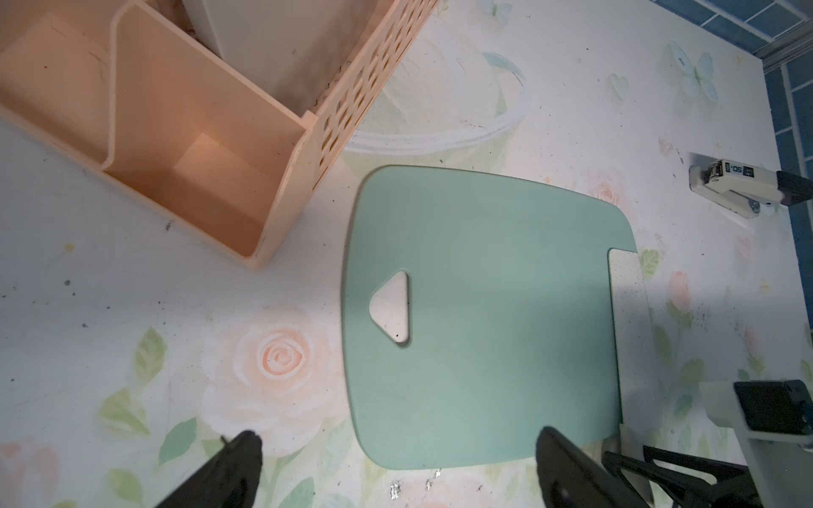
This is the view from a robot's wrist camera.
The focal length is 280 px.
In the left-right direction, the mint-green plastic cutting board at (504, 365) is displaced from the claw by 95 millimetres right.
